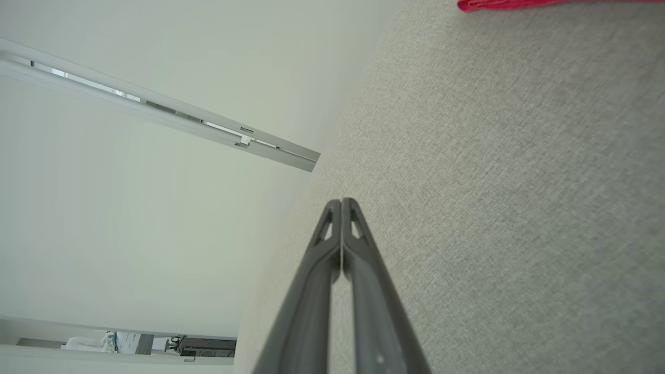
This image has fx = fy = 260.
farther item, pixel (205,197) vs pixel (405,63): pixel (205,197)
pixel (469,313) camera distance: 141 mm
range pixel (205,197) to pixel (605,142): 880 mm
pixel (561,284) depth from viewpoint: 110 mm
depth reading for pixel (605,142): 109 mm
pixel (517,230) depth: 132 mm
